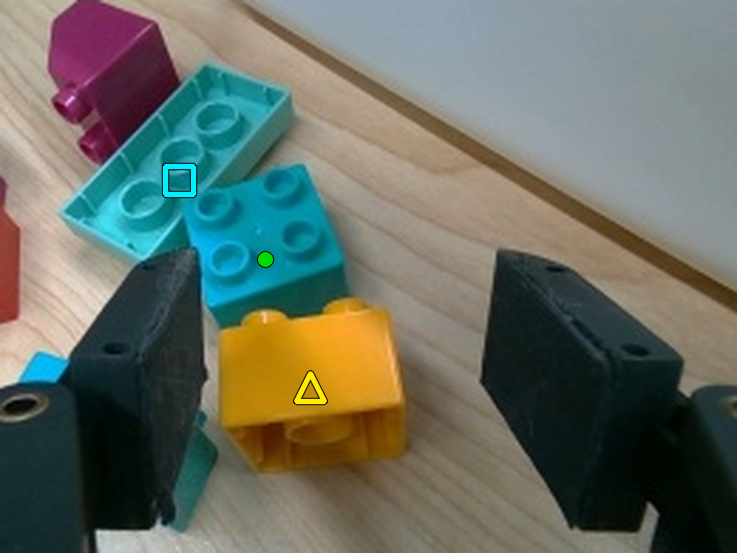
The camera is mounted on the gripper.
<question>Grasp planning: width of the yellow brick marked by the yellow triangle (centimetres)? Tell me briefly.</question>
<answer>Best guess: 3.2 cm.</answer>
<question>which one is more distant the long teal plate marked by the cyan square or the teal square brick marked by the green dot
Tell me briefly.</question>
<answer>Probably the long teal plate.</answer>
